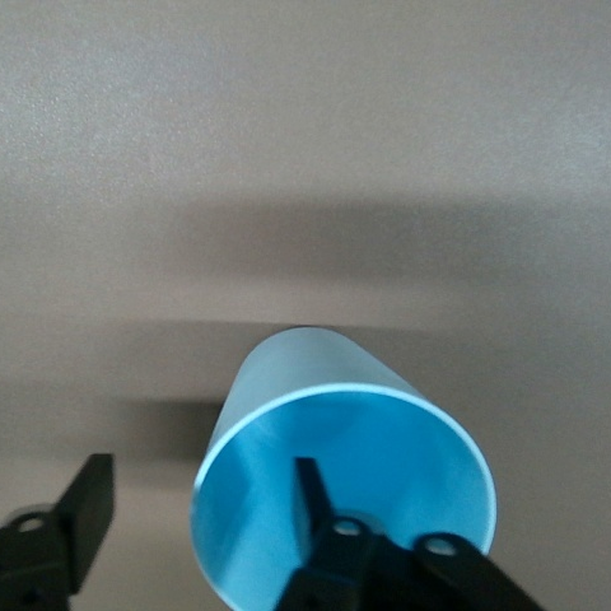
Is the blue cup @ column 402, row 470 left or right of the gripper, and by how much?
Best guess: 6.9 centimetres to the right.
